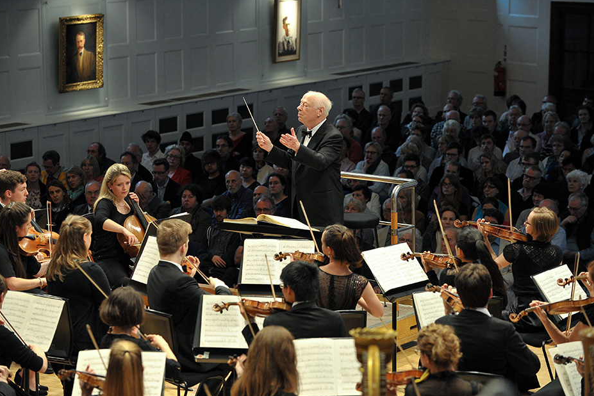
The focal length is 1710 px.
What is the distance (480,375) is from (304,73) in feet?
62.2

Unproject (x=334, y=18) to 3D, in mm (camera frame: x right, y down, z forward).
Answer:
(576, -2738, 26078)

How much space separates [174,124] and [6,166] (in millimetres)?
5550

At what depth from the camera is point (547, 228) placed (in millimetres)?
9640

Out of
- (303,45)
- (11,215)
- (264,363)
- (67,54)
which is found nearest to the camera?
(264,363)

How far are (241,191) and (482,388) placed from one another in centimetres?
878

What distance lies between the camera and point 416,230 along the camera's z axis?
45.9 feet

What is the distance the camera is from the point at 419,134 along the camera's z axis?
2005 cm

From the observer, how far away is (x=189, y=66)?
2261cm

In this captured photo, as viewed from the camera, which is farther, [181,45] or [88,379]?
[181,45]

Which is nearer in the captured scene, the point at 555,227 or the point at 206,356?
the point at 206,356

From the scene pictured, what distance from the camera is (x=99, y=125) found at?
65.7 ft

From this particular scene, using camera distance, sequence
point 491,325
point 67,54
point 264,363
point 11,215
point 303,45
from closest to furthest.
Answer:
point 264,363 → point 491,325 → point 11,215 → point 67,54 → point 303,45

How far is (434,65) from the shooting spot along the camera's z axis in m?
28.4

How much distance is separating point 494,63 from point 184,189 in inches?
551

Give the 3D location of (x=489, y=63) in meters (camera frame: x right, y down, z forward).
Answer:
(3.13, -2.18, 27.83)

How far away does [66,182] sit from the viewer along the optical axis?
16.4 metres

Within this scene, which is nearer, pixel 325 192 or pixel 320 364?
pixel 320 364

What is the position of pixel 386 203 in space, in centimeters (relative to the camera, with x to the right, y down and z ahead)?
(73, 4, 1409)

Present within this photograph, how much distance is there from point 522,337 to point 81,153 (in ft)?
34.9

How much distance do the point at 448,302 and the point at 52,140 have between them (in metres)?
11.9

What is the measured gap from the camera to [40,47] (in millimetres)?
19424

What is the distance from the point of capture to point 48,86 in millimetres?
19720
